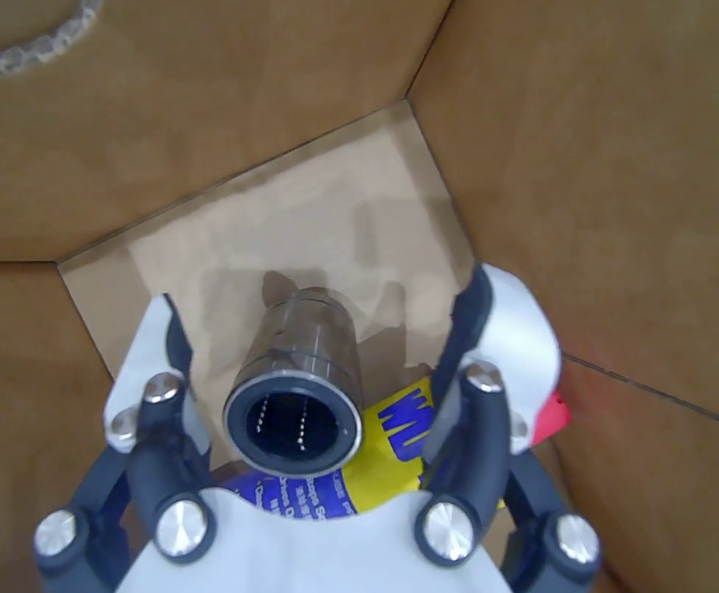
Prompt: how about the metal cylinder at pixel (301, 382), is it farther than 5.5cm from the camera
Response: yes

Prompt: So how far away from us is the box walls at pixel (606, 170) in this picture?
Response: 9.2cm

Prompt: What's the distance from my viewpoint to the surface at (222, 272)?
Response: 18.5cm

